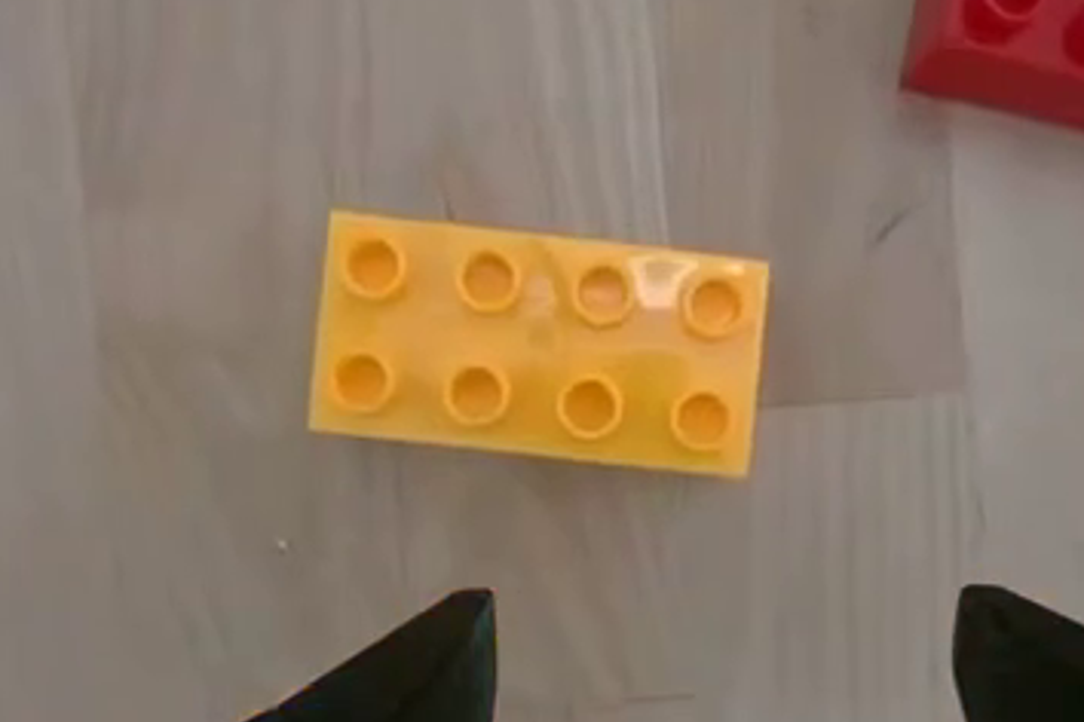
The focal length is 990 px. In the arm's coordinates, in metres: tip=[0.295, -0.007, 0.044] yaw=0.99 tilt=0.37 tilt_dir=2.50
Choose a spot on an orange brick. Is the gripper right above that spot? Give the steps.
Orange brick: at (537, 334)
Spot straight below the gripper: (679, 577)
Gap right in the picture ≈ -0.022 m
Gap up in the picture ≈ 0.037 m
Picture right, in the arm's axes = (cos(yaw), sin(yaw)) = (cos(0.99), sin(0.99)) = (0.549, 0.836)
Picture up, in the arm's axes = (-sin(yaw), cos(yaw)) = (-0.836, 0.549)
Move = gap right · picture right + gap up · picture up = -0.022 · (0.549, 0.836) + 0.037 · (-0.836, 0.549) = (-0.043, 0.002) m
Target = tip + move = (0.295, -0.007) + (-0.043, 0.002) = (0.252, -0.005) m
Length of the move = √((-0.043)² + 0.002²) = 0.043 m
Lined up (within 0.02 m)? 0.043 ≥ 0.02, so no
